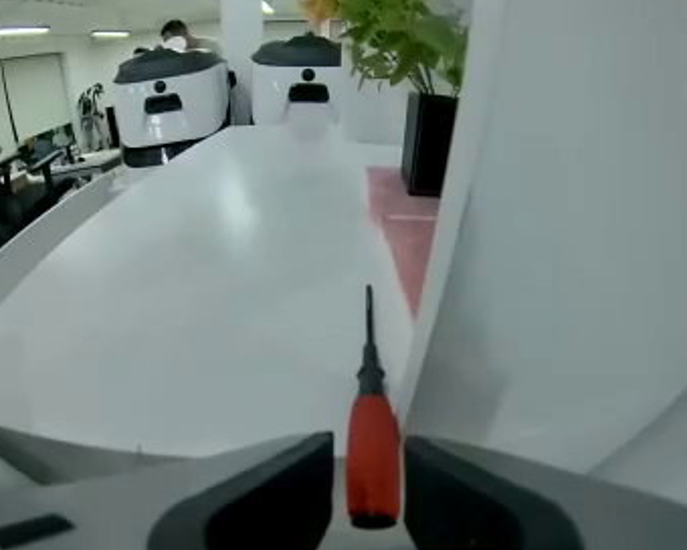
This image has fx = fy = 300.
Looking through the camera, the spot at pixel (x=558, y=478) is about 6.0 centimeters away.
Measured from the camera, the farther of the spot at pixel (x=174, y=455) and the spot at pixel (x=308, y=328) is the spot at pixel (x=308, y=328).
The spot at pixel (x=199, y=470) sits 7.3 centimeters from the camera.
The spot at pixel (x=368, y=344) lies at roughly 18.9 centimeters from the camera.
For the spot at pixel (x=380, y=447) versus the spot at pixel (x=122, y=235), the deeper object is the spot at pixel (x=122, y=235).
The segment joining the spot at pixel (x=122, y=235) and the spot at pixel (x=368, y=344) has a length of 32.5 centimeters.
